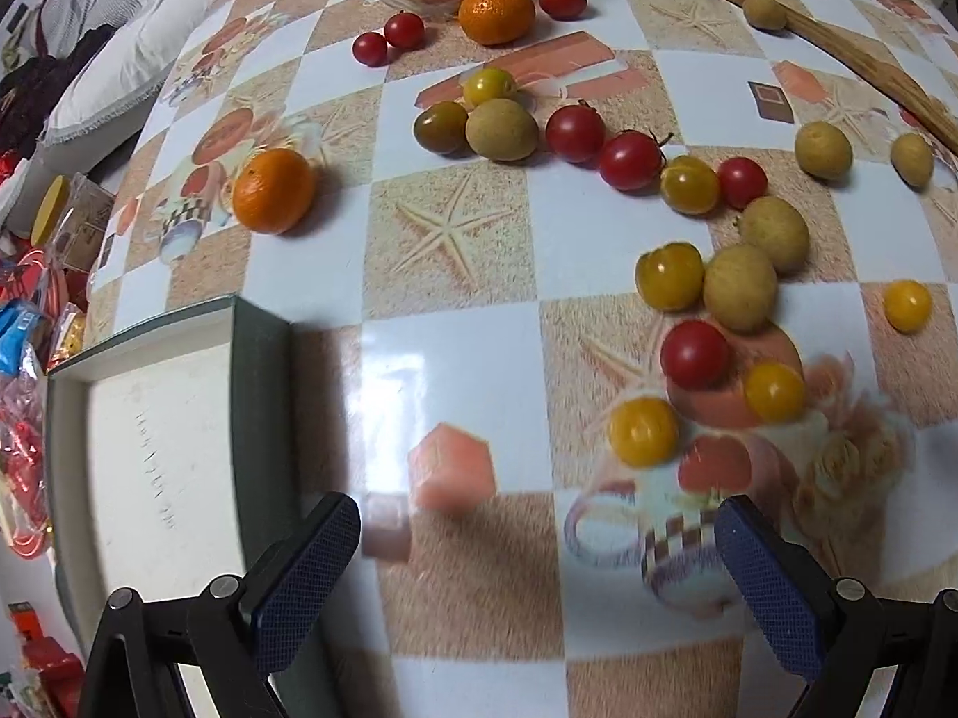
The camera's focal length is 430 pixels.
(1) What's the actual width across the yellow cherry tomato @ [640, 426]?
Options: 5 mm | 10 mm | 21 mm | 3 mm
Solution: 21 mm
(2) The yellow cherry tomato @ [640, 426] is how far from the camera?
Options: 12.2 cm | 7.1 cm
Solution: 12.2 cm
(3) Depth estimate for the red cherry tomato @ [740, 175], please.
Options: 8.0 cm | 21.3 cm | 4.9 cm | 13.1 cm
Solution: 13.1 cm
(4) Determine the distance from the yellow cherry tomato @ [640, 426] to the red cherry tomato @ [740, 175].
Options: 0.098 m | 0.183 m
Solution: 0.098 m
